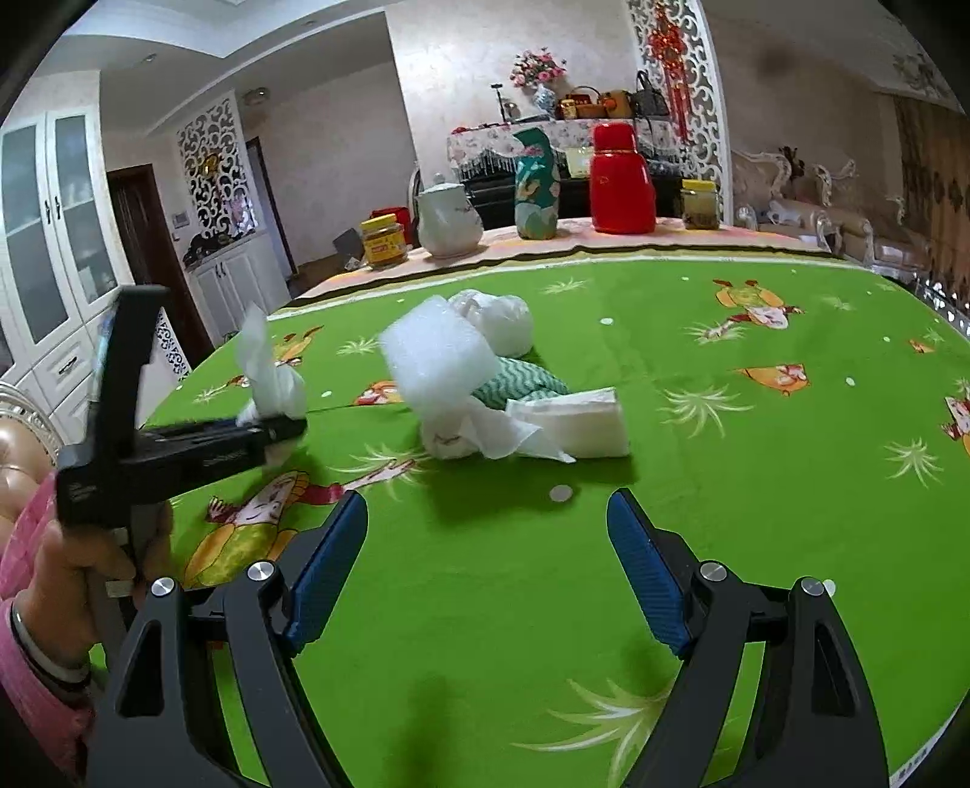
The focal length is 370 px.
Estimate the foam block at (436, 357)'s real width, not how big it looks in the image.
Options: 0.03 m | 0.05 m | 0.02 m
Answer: 0.05 m
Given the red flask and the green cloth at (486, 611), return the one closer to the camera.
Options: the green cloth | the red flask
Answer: the green cloth
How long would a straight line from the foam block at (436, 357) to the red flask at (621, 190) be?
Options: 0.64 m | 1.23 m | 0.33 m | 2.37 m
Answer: 0.64 m
